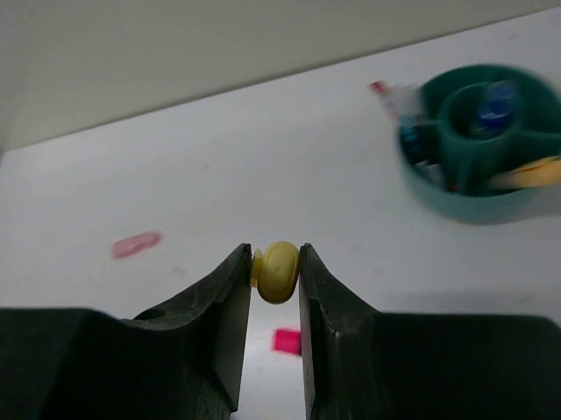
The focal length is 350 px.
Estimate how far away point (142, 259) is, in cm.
53.9
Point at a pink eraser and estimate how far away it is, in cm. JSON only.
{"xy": [287, 341], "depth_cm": 40.1}
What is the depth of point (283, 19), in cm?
46.3
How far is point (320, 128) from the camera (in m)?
0.51
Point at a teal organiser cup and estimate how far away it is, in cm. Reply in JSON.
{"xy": [468, 159], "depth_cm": 32.5}
